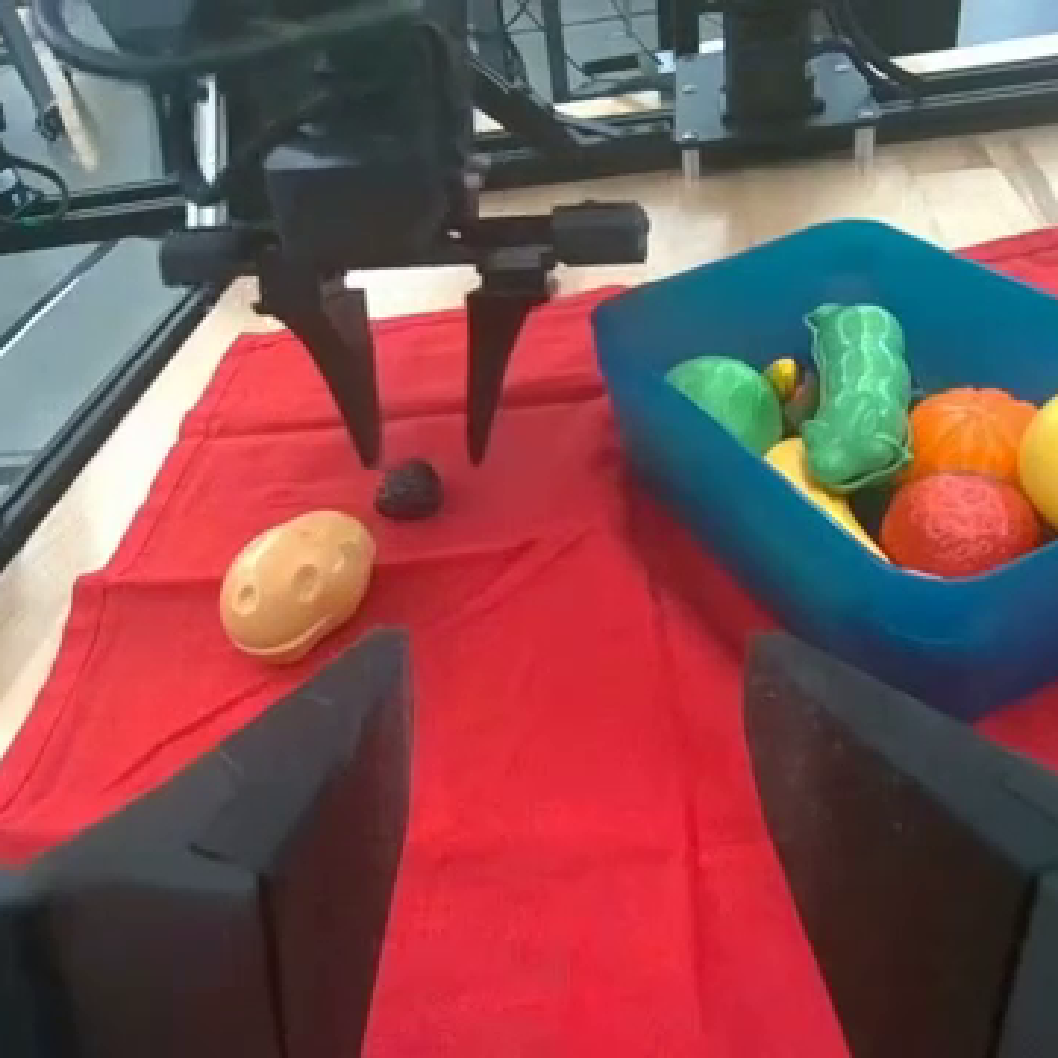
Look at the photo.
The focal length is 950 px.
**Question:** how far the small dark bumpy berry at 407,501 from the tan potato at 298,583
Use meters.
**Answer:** approx. 0.075 m

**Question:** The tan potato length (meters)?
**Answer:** approx. 0.059 m

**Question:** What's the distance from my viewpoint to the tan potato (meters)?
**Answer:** approx. 0.316 m

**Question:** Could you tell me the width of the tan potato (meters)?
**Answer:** approx. 0.041 m

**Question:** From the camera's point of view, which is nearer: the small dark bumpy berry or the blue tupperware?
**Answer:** the blue tupperware

